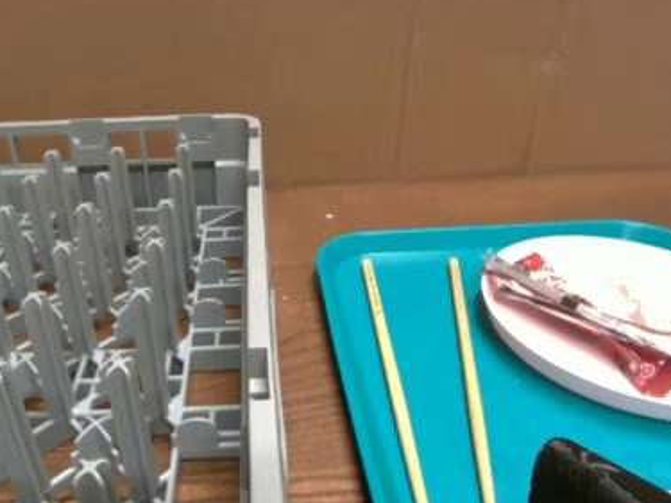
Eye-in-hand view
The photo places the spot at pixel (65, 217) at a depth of 46.6 cm.
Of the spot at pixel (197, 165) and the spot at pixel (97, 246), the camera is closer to the spot at pixel (97, 246).
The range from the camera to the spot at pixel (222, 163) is 51.0 cm.
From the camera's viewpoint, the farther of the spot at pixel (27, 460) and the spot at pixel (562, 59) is the spot at pixel (562, 59).
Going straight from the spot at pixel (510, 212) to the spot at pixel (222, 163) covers 27.8 cm.
